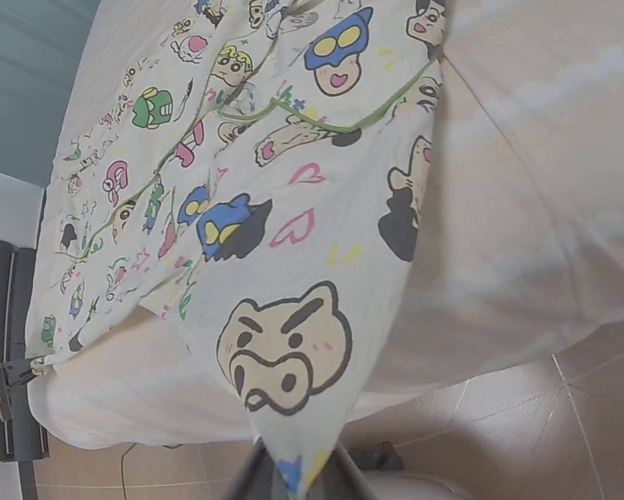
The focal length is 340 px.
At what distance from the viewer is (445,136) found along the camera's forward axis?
0.171 m

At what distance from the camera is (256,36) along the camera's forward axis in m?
0.263

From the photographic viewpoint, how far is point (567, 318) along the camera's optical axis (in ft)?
0.537

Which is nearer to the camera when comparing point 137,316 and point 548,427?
point 137,316

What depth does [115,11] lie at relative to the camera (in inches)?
28.19

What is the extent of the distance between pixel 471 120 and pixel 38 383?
58.2 cm

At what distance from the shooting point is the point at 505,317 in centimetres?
16.4

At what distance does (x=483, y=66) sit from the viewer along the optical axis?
6.58 inches

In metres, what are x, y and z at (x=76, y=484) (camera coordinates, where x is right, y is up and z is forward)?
(-0.977, -0.995, 1.032)

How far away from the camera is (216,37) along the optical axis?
27.3 cm

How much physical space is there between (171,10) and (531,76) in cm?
53.6

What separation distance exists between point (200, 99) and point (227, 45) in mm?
59

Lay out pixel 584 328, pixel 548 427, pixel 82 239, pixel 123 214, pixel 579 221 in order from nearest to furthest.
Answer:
pixel 579 221 < pixel 584 328 < pixel 123 214 < pixel 82 239 < pixel 548 427

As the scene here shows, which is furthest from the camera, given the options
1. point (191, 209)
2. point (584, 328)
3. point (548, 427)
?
point (548, 427)

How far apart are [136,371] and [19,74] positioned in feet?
6.448

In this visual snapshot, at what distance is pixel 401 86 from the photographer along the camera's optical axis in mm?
157

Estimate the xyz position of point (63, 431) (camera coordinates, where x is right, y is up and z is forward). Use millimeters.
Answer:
(-343, -254, 358)

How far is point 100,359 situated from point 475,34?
16.09 inches

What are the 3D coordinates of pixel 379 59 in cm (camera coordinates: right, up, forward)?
(3.8, 10.3, 16.8)

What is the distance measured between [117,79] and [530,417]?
2.856 feet

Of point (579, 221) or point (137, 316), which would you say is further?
point (137, 316)

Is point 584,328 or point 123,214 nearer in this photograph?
point 584,328

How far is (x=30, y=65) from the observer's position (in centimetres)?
124.2
